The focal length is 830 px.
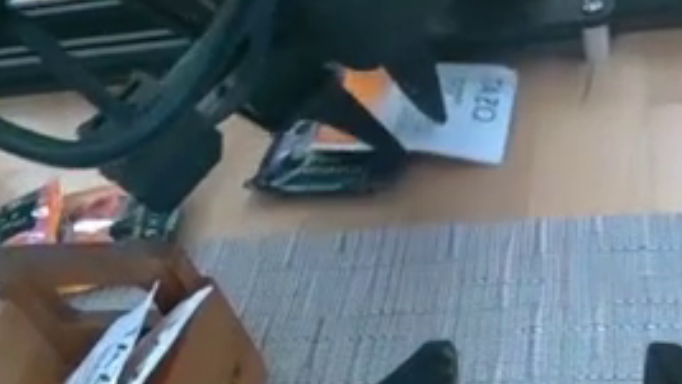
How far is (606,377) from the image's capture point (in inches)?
9.71

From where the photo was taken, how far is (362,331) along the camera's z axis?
292mm

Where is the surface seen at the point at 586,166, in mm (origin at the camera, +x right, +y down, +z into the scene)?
(98, -10, 323)

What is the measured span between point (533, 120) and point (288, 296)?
0.130 m

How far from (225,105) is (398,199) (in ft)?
0.328

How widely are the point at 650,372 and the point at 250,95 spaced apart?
7.60 inches

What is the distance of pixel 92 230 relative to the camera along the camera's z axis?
0.366 m

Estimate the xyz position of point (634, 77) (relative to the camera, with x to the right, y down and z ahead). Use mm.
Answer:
(130, -51, 358)

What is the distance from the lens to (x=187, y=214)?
1.229 ft

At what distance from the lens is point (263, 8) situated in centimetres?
25.1

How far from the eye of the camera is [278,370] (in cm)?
29.1

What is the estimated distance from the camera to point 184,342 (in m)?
0.236

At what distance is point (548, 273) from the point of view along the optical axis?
11.27 inches

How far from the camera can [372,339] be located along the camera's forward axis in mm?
288

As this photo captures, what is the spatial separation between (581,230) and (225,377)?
13.7 centimetres

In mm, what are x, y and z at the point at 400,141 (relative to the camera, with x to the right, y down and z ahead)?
(26, -21, 356)

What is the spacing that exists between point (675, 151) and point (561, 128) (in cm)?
5.0

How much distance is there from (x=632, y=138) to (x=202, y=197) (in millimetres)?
188
